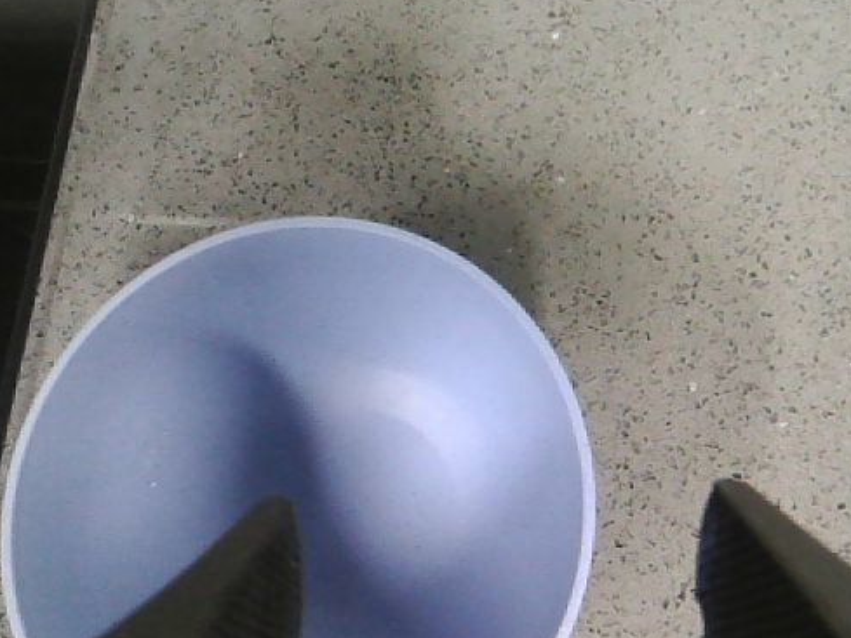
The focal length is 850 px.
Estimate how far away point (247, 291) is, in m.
0.255
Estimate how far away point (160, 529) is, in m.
0.259
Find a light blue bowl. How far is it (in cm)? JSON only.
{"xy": [329, 364], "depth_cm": 28.2}
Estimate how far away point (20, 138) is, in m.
0.322
